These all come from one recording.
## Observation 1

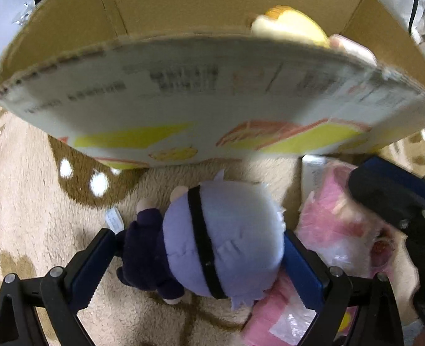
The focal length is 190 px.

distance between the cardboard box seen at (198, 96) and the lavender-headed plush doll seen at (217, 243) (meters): 0.06
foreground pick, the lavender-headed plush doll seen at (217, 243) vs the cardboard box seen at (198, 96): cardboard box
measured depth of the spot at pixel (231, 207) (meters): 0.09
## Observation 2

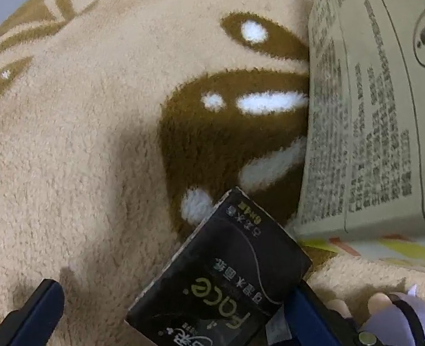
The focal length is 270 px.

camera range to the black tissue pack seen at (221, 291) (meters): 0.09
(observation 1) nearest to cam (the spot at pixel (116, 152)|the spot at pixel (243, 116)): spot at pixel (243, 116)
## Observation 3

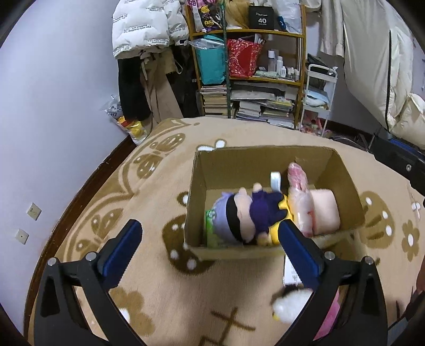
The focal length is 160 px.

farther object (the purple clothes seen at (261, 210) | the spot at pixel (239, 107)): spot at pixel (239, 107)
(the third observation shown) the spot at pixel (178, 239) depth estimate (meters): 0.27
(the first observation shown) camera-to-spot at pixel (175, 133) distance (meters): 0.08
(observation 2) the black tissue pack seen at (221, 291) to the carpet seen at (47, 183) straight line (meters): 0.10
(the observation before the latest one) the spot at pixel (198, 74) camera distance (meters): 0.14
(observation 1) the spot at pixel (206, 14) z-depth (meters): 0.14
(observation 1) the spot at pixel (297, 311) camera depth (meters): 0.09
